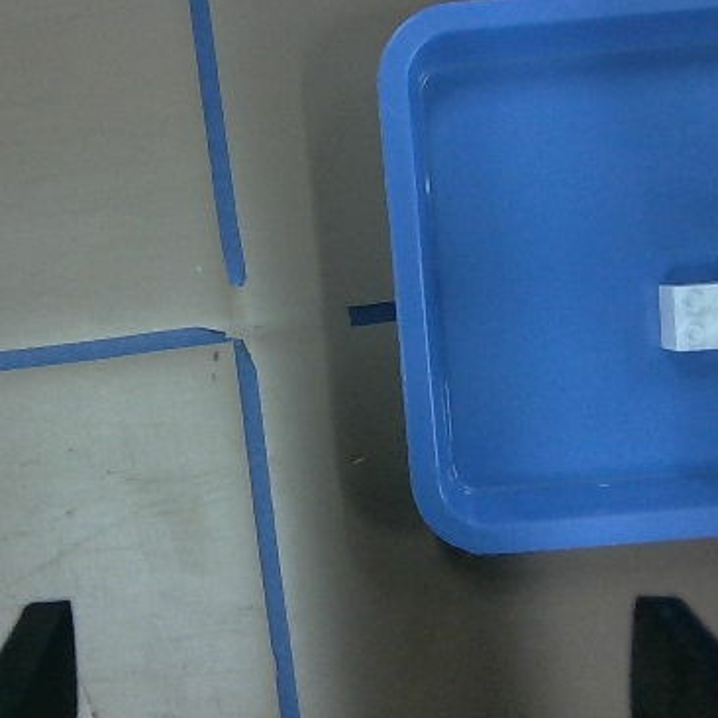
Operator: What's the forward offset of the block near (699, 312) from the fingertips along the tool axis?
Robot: Around 11.2 in
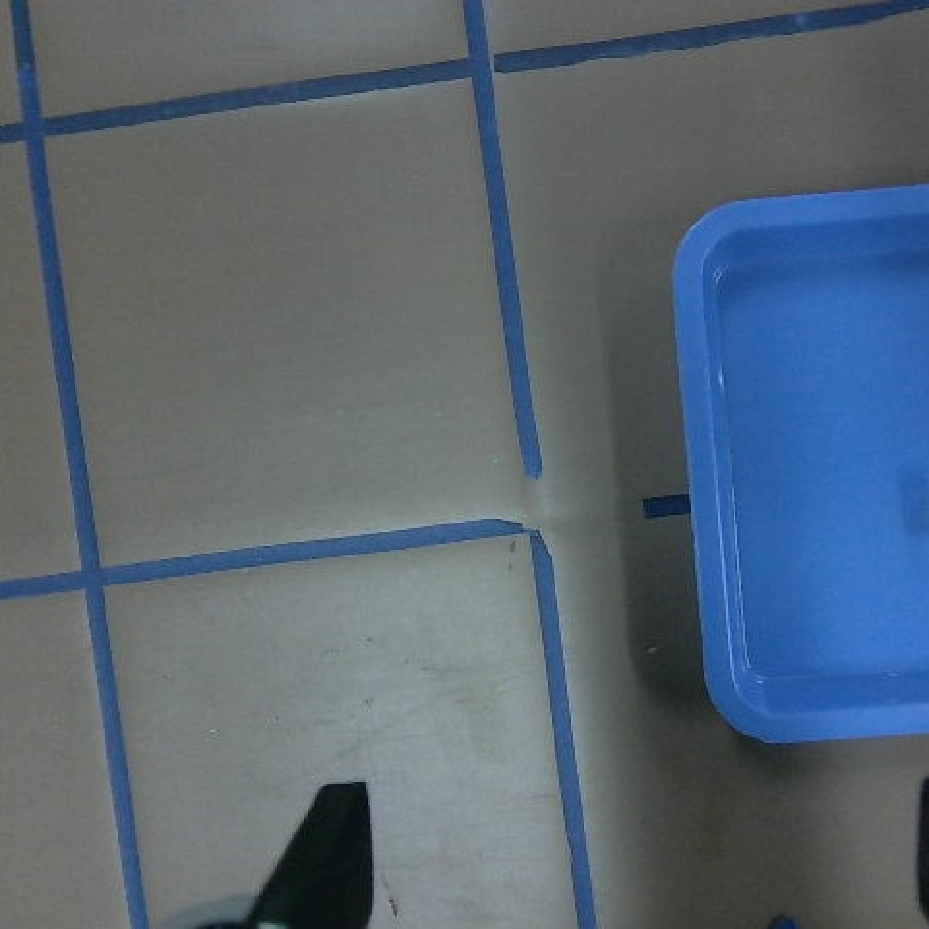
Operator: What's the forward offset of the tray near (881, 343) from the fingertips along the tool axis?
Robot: Around 12.3 in
